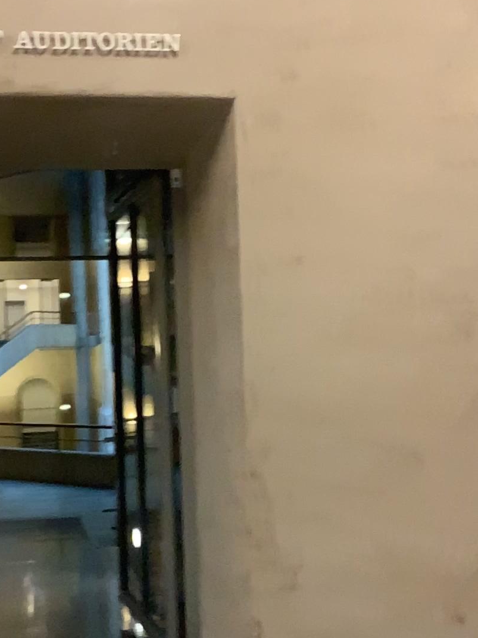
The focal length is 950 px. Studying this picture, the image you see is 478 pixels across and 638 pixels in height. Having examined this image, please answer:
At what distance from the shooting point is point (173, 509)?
4.75 m

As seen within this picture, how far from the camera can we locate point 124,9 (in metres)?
4.13

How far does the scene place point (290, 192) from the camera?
13.9ft

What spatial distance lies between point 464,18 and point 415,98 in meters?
0.45

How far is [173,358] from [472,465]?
58.6 inches

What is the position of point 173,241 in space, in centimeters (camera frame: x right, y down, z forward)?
(-32, -38, 469)

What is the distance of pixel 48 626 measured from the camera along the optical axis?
15.5 ft

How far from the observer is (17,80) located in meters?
3.99

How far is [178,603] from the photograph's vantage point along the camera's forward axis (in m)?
4.72

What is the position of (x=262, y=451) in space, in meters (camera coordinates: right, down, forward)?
(0.10, 0.58, 4.16)

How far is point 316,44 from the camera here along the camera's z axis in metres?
4.30

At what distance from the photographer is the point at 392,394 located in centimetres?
433

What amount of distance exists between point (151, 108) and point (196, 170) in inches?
18.1

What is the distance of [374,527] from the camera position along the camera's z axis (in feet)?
14.1

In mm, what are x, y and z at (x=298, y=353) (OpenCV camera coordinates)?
(262, 153, 4219)

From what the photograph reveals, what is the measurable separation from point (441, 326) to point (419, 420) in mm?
438
